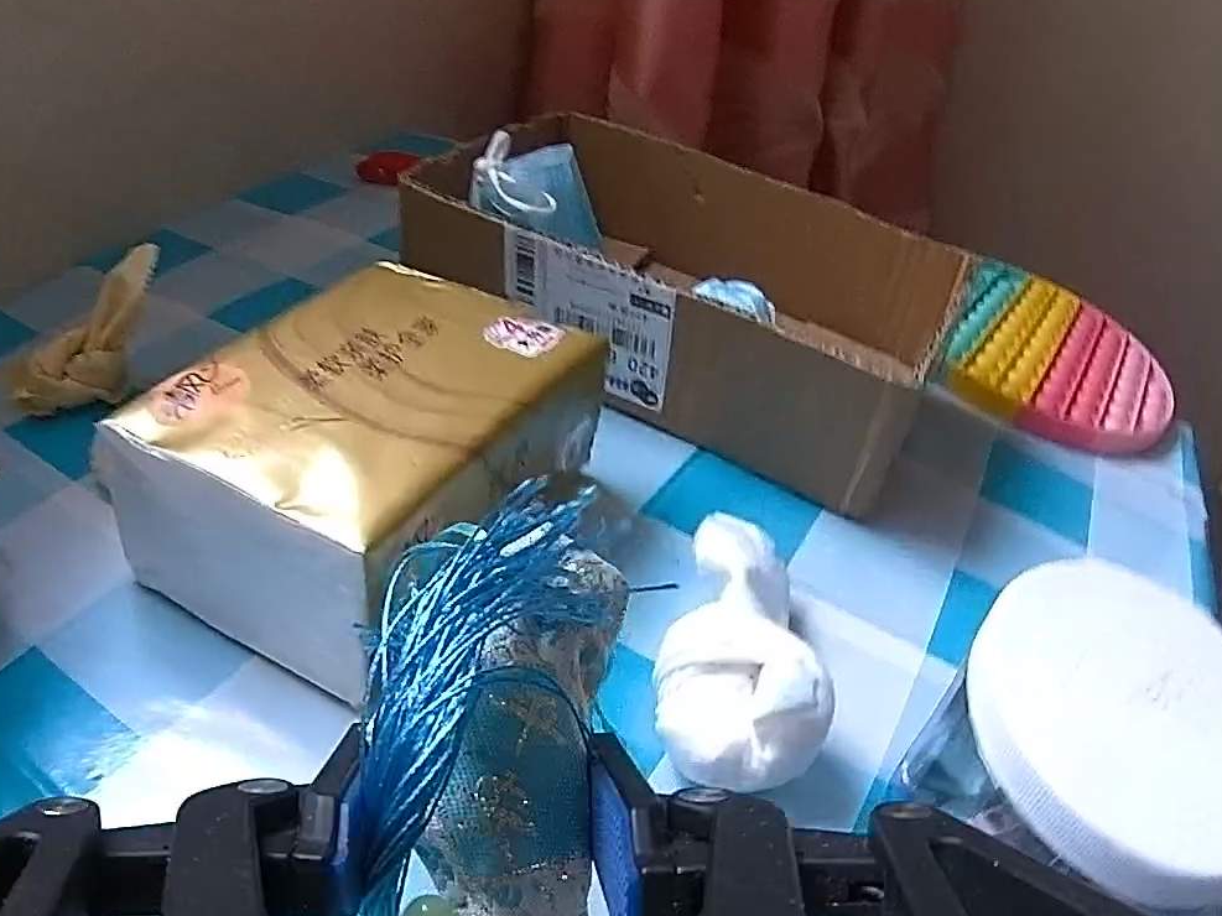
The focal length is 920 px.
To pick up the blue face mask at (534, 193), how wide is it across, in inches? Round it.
2 in, roughly.
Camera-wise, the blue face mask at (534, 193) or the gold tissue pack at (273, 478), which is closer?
The gold tissue pack sits closer.
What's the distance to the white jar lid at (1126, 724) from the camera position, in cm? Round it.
Roughly 17 cm from the viewpoint.
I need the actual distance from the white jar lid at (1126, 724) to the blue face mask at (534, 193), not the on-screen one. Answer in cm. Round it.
Somewhere around 28 cm.
